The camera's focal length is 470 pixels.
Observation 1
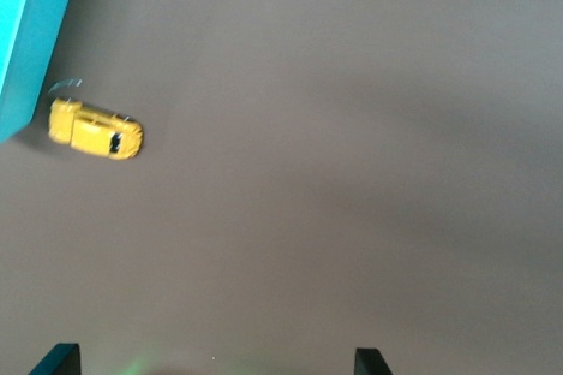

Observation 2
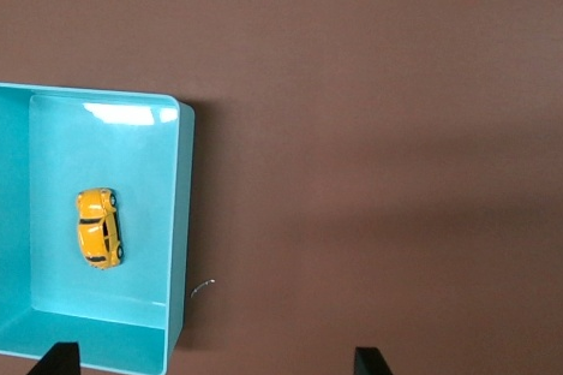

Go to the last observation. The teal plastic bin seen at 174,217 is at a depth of 52.1 cm.
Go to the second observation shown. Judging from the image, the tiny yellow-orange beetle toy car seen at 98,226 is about 10.4 cm long.
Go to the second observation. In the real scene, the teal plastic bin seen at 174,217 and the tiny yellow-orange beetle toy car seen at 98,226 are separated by 12.7 cm, point to point.
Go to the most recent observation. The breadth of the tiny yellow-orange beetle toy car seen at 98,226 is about 4.9 cm.
